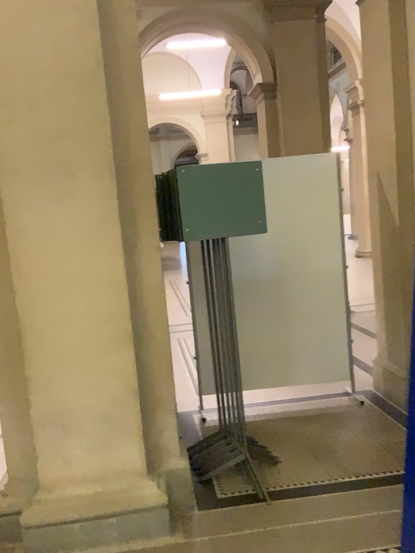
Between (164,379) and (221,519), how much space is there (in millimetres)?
764

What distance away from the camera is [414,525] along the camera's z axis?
2342 millimetres

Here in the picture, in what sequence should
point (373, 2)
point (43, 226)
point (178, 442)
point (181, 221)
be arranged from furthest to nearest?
point (373, 2), point (178, 442), point (181, 221), point (43, 226)

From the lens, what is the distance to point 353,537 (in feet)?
9.12

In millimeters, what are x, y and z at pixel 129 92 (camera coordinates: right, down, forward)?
(-378, -896, 2994)

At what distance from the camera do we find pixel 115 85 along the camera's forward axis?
9.64 ft

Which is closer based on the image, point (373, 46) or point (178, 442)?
point (178, 442)

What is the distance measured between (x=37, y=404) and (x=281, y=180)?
2.68 meters

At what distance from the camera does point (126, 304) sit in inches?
118

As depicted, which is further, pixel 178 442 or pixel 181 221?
pixel 178 442

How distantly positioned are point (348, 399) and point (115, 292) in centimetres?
258

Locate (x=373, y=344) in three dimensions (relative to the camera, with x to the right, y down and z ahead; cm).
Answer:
(131, 54, 479)

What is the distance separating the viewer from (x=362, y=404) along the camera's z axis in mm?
4676

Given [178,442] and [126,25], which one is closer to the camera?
[126,25]

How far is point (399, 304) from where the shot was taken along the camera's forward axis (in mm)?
4435

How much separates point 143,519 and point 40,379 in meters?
0.85

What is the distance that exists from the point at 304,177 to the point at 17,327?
261cm

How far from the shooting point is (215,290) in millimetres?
3538

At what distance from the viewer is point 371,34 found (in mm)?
4598

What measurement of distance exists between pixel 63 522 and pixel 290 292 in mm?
2537

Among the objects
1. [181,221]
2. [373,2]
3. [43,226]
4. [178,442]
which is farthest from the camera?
[373,2]

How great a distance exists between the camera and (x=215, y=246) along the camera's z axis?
348cm

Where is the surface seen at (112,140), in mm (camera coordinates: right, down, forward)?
(-452, -645, 2924)
